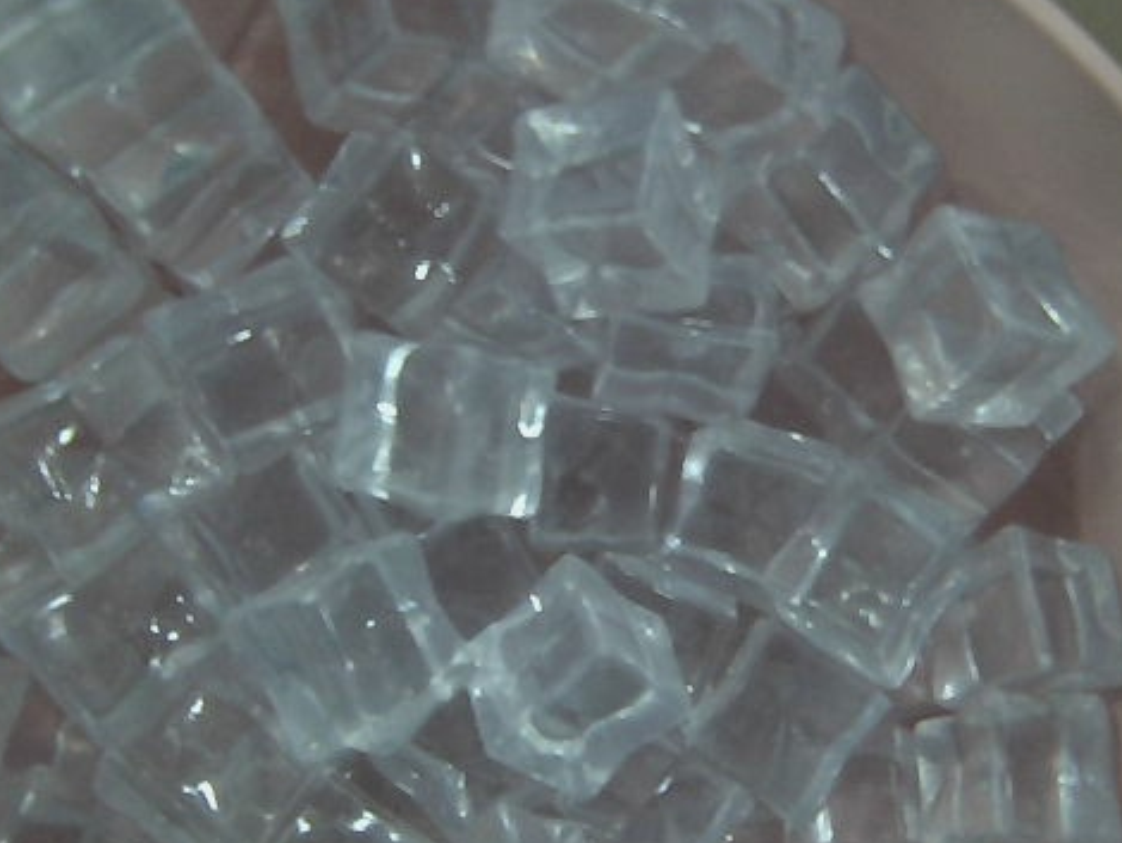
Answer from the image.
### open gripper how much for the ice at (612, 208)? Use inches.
approx. 1.2 inches

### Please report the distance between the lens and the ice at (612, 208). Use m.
approx. 0.154 metres

